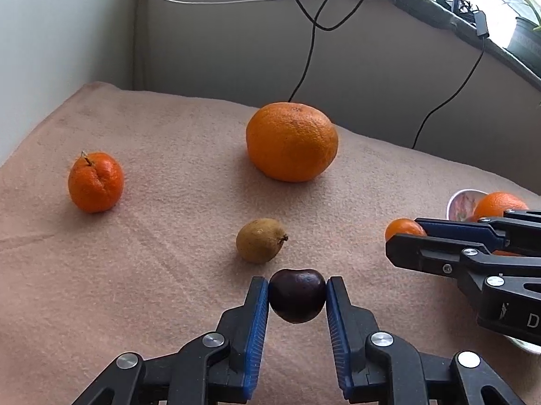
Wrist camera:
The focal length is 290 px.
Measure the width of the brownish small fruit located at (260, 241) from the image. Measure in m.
I'd put it at 0.026 m.

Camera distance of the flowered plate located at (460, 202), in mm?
Approximately 238 mm.

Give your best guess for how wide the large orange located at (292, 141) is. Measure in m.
Probably around 0.071 m.

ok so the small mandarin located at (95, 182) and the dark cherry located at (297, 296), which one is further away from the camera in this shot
I'd go with the small mandarin.

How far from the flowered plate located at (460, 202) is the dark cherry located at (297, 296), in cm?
Close to 20.2 cm.

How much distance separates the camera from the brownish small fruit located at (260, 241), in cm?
16.1 cm.

